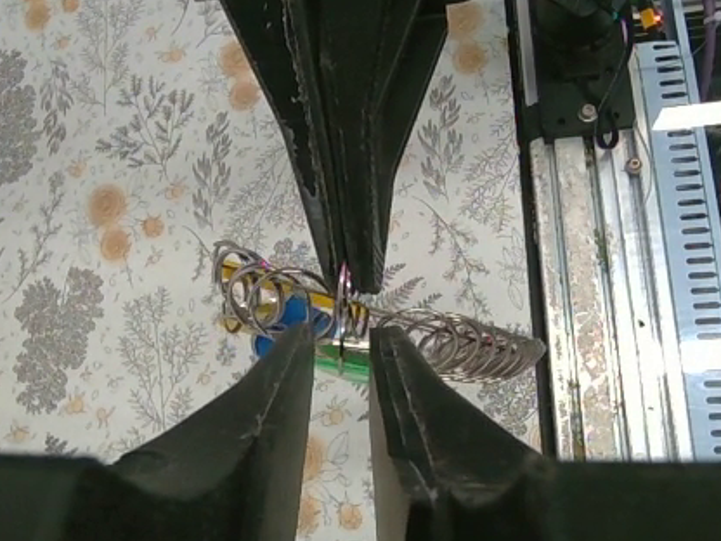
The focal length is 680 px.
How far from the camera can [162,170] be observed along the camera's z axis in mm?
606

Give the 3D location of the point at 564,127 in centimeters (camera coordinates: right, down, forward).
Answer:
(15.9, -11.2, 52.5)

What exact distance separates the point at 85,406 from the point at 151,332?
0.274 ft

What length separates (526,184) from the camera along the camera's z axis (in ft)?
1.766

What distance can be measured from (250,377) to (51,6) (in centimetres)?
71.4

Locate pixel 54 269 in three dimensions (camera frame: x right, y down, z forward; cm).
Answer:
(-27.8, -0.1, 60.6)

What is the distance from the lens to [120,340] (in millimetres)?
575

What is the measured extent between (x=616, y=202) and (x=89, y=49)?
51.5cm

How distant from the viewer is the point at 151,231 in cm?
59.3

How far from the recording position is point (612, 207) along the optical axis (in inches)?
20.17

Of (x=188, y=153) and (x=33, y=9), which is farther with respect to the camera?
(x=33, y=9)

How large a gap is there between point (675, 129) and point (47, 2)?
617 millimetres

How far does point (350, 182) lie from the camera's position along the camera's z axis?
0.143 meters

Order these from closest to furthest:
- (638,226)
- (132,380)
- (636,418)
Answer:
(636,418) < (638,226) < (132,380)

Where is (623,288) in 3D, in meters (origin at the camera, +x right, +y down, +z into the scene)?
(0.193, 0.013, 0.496)

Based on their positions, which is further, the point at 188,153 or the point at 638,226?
the point at 188,153

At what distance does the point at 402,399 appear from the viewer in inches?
3.86

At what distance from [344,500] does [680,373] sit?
25.8 cm

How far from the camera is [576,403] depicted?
1.591ft

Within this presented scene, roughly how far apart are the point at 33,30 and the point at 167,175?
0.244 m

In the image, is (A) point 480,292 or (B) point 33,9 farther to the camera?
(B) point 33,9

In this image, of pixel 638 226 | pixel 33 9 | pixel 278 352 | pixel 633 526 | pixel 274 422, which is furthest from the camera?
pixel 33 9

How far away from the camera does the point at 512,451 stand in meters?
0.080
